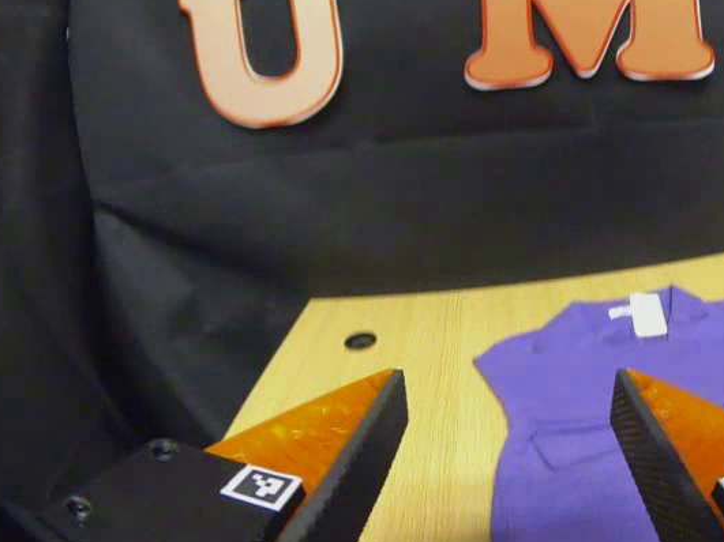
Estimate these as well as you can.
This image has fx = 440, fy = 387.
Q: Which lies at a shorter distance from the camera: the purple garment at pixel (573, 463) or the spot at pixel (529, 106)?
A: The purple garment at pixel (573, 463) sits closer.
